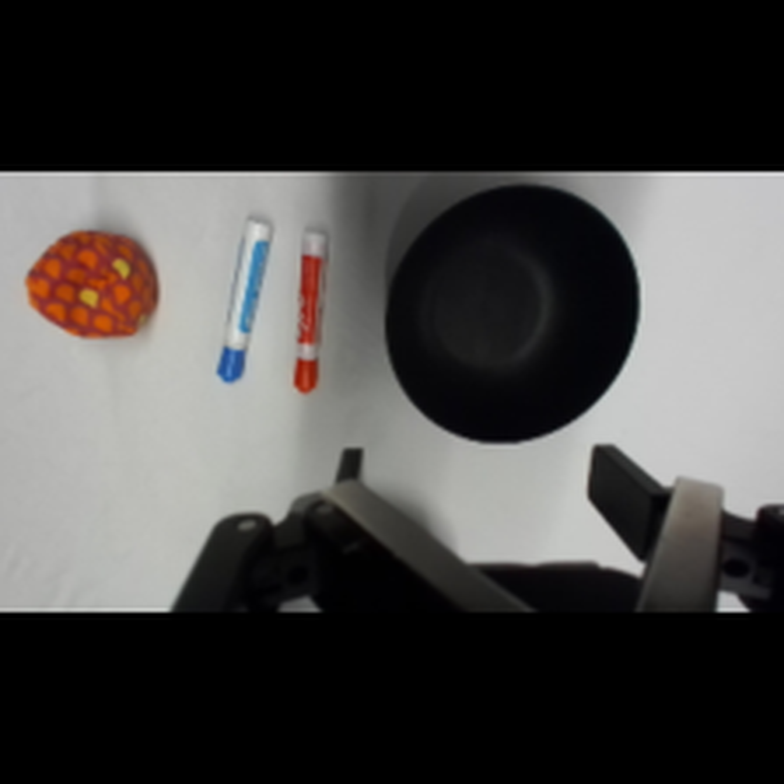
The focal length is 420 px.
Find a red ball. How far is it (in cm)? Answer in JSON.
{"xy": [92, 285], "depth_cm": 27.6}
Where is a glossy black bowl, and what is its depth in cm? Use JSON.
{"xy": [512, 313], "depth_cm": 34.0}
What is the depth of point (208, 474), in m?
0.37
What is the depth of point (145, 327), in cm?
32.4
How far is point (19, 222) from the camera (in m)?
0.29
